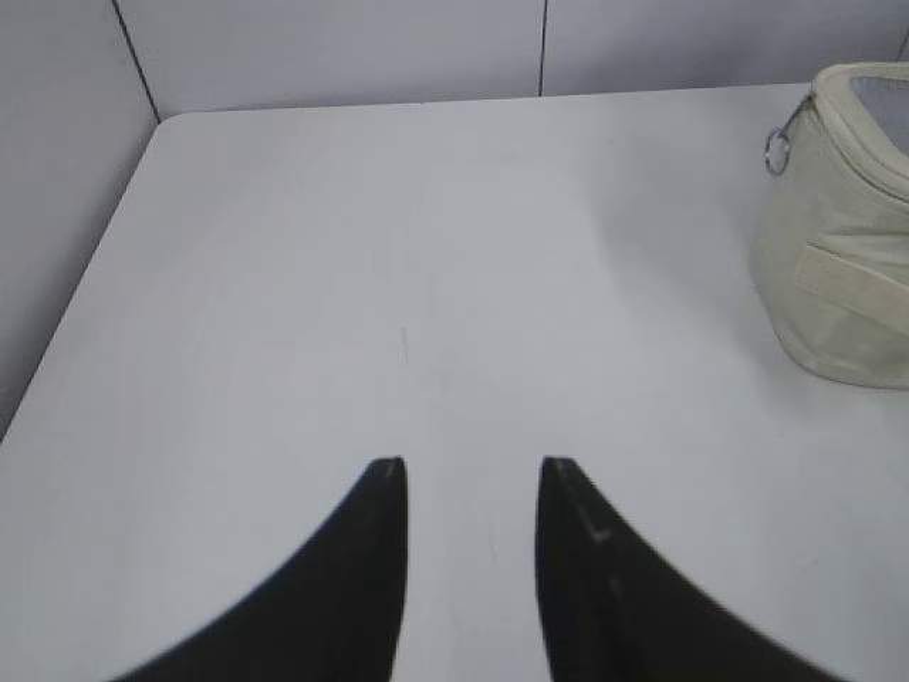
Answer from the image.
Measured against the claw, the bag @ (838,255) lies right.
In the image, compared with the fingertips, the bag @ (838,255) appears higher.
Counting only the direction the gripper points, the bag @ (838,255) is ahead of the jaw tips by 12 in.
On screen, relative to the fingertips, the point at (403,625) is lower.
